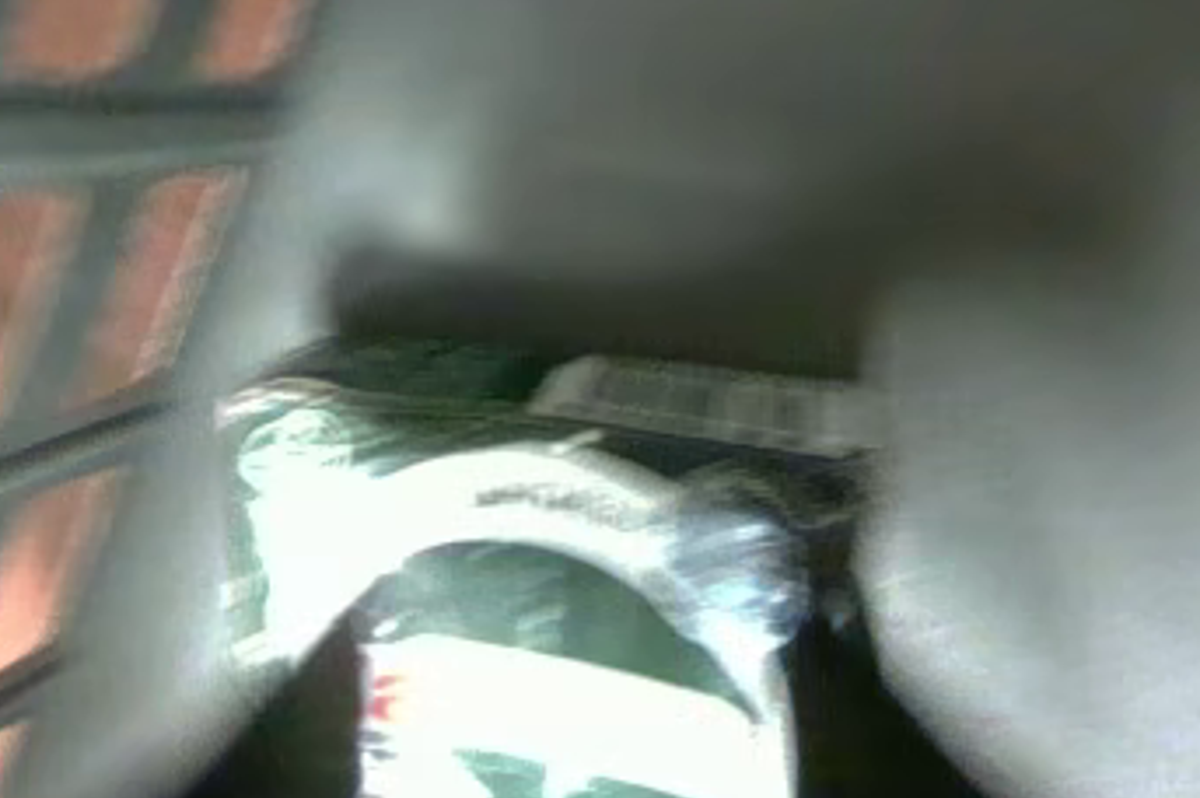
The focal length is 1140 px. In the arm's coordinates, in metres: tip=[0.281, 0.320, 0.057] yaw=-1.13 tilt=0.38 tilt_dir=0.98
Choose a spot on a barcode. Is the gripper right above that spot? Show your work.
Barcode: pixel (760, 411)
Spot straight below the gripper: (567, 624)
Offset right in the image ≈ 0.015 m
Offset up in the image ≈ 0.014 m
Image right, in the arm's axes = (cos(yaw), sin(yaw)) = (cos(-1.13), sin(-1.13)) = (0.427, -0.904)
Image up, in the arm's axes = (-sin(yaw), cos(yaw)) = (0.904, 0.427)
Move = offset right × image right + offset up × image up = 0.015 × (0.427, -0.904) + 0.014 × (0.904, 0.427) = (0.019, -0.008) m
New position = tip + move = (0.281, 0.320) + (0.019, -0.008) = (0.300, 0.312) m
Distance to move = √(0.019² + (-0.008)²) = 0.021 m
Lined up (within 0.02 m)? 0.021 ≥ 0.02, so no
